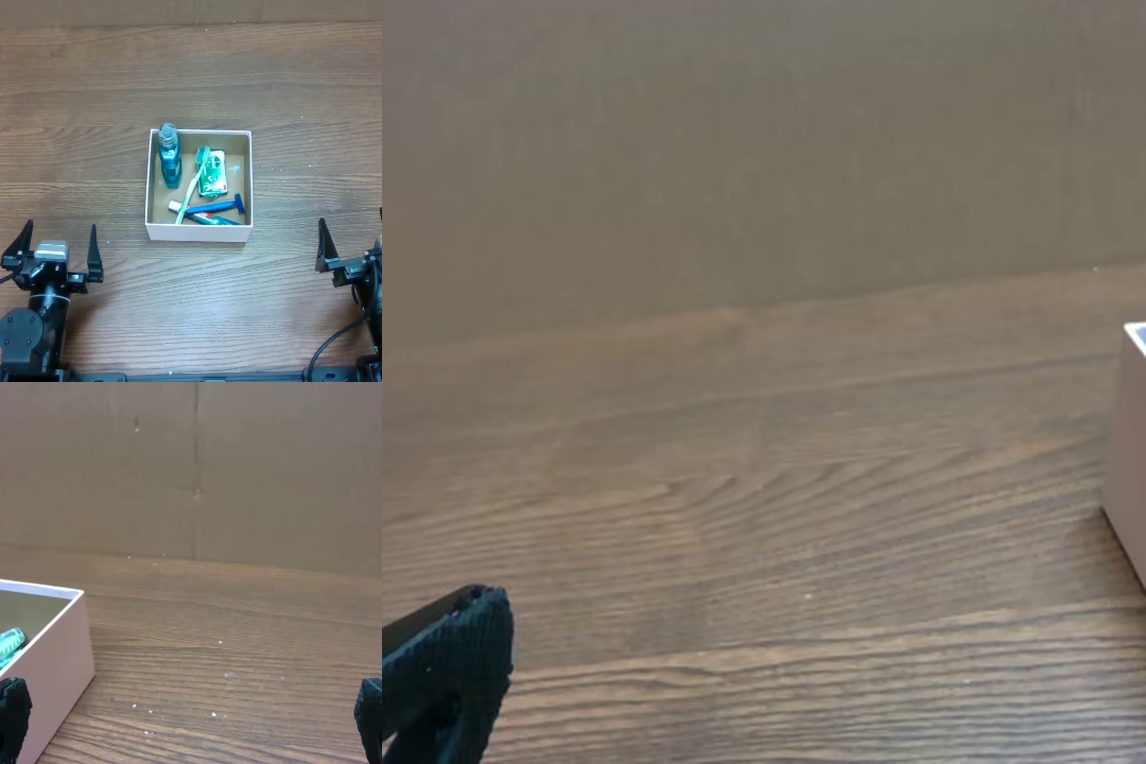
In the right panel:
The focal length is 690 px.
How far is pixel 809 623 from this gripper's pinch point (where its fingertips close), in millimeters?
221

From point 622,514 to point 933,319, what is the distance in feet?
0.946

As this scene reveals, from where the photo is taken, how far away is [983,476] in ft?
1.208

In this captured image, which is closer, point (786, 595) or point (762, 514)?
point (786, 595)

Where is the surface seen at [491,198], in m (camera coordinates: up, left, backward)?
(0.147, 0.217, -0.577)

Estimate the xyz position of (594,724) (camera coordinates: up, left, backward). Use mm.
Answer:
(-136, 66, -279)

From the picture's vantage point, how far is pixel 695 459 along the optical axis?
0.427 meters

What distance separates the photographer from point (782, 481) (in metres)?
0.394

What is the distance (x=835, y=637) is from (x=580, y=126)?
43.0 cm

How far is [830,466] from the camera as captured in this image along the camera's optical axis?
15.67 inches

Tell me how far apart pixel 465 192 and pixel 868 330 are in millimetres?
340

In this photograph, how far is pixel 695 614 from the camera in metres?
0.320

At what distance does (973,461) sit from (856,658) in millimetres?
144

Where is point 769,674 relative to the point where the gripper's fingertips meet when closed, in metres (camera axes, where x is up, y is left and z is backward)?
(-0.086, 0.006, -0.190)

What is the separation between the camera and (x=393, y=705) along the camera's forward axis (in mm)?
76

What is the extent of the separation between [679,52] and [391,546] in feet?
1.248

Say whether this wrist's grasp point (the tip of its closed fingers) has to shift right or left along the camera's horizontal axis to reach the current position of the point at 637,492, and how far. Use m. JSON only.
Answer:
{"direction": "left", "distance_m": 0.081}

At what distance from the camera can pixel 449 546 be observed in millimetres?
393

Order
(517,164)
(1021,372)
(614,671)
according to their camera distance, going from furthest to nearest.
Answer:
(517,164) → (1021,372) → (614,671)

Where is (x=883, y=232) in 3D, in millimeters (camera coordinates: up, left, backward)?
(127, -103, -580)

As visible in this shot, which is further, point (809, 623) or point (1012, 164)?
point (1012, 164)

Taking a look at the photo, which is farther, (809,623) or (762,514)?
(762,514)

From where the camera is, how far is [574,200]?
57.5 cm

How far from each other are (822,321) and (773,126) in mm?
158

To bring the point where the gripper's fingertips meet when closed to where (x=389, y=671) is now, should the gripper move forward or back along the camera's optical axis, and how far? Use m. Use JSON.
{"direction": "back", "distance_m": 0.019}

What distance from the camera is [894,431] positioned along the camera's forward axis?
41.8 cm

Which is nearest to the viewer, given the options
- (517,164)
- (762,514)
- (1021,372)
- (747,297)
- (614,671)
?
(614,671)
